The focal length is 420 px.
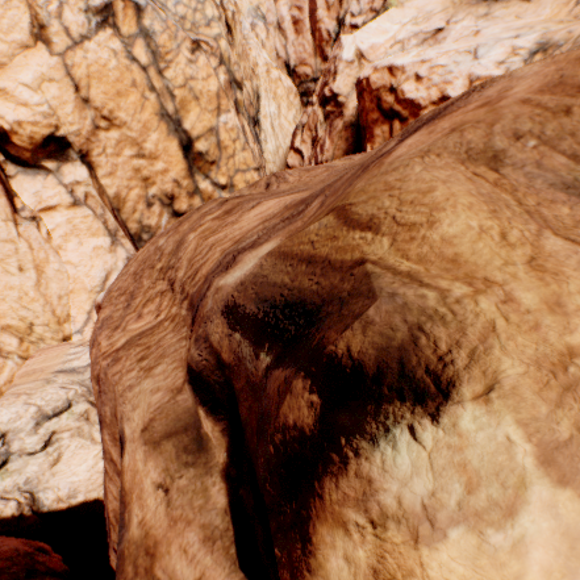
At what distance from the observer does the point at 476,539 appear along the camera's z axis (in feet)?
4.74

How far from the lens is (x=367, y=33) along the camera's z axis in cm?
3151

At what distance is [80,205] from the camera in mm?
23853

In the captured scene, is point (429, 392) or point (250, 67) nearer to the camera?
point (429, 392)

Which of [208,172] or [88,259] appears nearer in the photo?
[88,259]

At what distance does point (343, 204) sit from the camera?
3.92 m

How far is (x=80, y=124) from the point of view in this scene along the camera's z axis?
24234 mm

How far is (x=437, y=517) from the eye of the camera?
60.4 inches

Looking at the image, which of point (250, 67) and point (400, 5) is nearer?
point (400, 5)

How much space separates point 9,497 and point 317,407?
17.3 meters

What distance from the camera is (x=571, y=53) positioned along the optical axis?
5.43 m

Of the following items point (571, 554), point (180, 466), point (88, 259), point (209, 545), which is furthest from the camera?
point (88, 259)

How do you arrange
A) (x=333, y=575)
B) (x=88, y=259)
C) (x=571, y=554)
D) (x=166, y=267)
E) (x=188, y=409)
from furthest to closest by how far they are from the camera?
(x=88, y=259), (x=166, y=267), (x=188, y=409), (x=333, y=575), (x=571, y=554)

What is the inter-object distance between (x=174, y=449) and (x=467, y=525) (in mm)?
4347

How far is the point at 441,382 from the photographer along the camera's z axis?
5.81 ft

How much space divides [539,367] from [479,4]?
1413 inches

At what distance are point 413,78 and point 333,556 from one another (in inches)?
1053

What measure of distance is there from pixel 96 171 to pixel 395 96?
58.1ft

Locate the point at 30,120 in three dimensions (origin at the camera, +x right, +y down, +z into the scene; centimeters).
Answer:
(-1328, -851, 2261)

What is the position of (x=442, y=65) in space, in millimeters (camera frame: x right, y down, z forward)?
(8051, -11667, 23660)

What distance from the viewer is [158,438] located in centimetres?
524

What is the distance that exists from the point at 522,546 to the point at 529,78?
5498 mm

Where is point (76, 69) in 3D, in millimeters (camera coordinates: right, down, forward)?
(-11323, -11534, 23754)
